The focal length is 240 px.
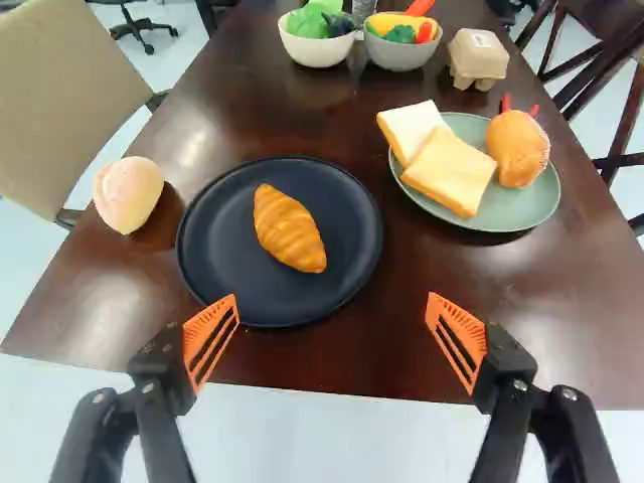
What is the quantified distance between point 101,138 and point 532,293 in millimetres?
875

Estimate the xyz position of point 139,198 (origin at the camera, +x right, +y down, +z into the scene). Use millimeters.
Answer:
(-242, -66, 297)

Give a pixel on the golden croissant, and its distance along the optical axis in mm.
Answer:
(289, 229), 268 mm

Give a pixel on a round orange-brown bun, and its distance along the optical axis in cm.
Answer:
(518, 148), 33.9 cm

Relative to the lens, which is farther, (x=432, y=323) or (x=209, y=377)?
(x=209, y=377)

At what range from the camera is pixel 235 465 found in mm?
747

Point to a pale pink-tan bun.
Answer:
(127, 194)

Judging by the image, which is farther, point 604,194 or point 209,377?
point 604,194

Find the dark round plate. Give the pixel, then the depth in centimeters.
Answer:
(206, 243), 30.2 centimeters

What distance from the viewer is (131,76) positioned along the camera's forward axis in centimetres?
59.9

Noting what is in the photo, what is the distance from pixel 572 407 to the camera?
93 millimetres

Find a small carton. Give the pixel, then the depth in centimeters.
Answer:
(478, 56), 45.2 centimeters

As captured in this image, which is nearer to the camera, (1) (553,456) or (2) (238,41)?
(1) (553,456)

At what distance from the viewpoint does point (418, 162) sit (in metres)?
0.341

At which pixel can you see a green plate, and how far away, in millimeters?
[543,206], 335 millimeters

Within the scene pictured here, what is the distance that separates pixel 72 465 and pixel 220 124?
480 millimetres

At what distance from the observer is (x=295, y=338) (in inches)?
10.02

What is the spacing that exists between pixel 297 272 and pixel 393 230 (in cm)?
14.2

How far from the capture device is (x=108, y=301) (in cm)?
26.9

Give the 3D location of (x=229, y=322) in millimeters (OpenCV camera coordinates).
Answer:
(-73, 51, 170)

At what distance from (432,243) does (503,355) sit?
0.728 feet

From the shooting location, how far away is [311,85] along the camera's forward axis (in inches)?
19.57

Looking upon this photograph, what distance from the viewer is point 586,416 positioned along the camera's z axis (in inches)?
3.51
